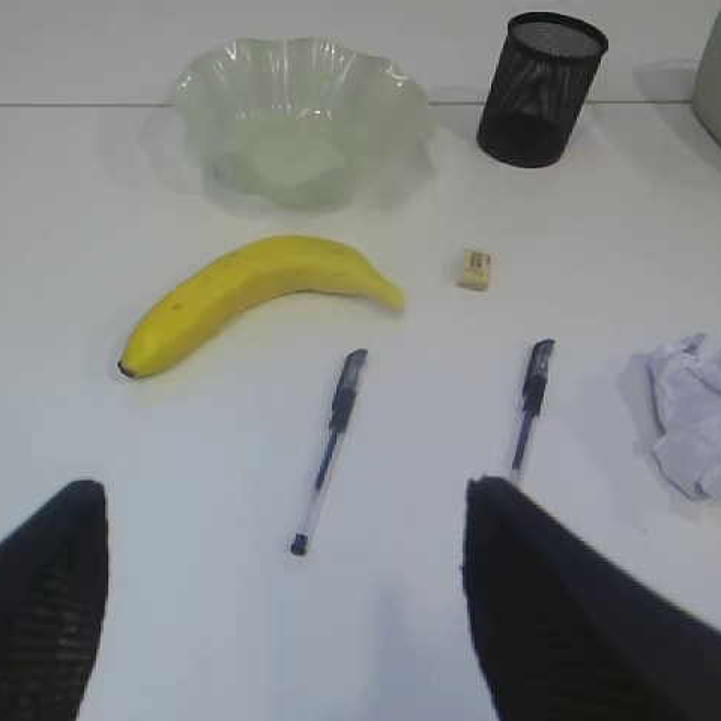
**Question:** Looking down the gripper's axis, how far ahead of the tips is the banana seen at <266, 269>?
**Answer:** About 38.2 centimeters

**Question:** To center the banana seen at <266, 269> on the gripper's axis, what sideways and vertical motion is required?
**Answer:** 0.9 centimeters to the left; 6.5 centimeters down

